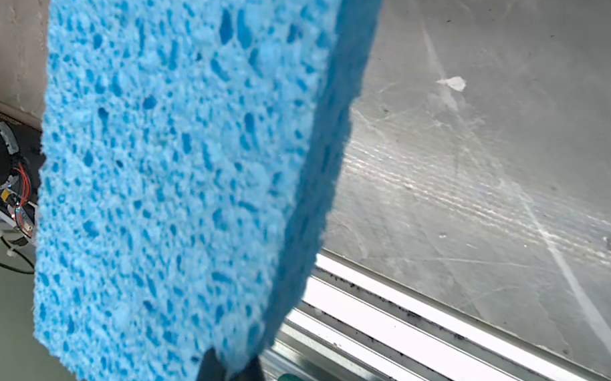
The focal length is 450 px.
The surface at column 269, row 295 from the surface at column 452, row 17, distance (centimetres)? ~21.3 centimetres
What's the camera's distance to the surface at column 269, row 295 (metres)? 0.082 metres or so.
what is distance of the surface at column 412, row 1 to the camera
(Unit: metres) 0.251 metres, roughly.
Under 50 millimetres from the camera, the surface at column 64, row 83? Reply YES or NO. NO
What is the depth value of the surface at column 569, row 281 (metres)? 0.272 metres.
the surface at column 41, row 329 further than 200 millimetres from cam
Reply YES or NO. NO
